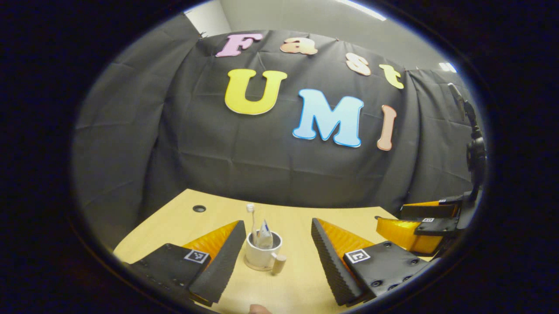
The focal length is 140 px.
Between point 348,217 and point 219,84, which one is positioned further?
point 219,84

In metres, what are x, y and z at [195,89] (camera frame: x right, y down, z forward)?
(-0.604, -0.571, 0.748)

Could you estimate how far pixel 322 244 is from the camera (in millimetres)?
92

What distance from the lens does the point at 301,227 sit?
1.769 feet

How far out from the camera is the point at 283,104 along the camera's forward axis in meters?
0.778

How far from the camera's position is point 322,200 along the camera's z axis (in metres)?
0.861

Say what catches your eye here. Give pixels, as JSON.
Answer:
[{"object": "toothbrush", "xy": [250, 207]}, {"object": "toothpaste tube", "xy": [265, 236]}, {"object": "pale round coaster", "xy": [252, 266]}, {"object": "wooden handle", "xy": [279, 263]}, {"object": "wooden desktop", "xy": [297, 279]}]

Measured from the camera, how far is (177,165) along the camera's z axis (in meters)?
0.799

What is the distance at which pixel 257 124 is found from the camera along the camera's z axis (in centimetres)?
79.8

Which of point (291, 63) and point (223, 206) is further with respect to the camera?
point (291, 63)

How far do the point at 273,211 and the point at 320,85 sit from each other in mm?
879

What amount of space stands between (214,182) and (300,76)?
0.952 meters

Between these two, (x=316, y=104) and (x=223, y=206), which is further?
(x=316, y=104)

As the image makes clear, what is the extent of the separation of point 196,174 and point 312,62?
1.167 meters

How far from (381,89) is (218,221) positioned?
1.374 meters

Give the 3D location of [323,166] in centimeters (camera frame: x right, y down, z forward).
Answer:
(26.7, 5.0, 82.6)

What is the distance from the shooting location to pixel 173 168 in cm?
80.0

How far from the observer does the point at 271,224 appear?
53.8 centimetres
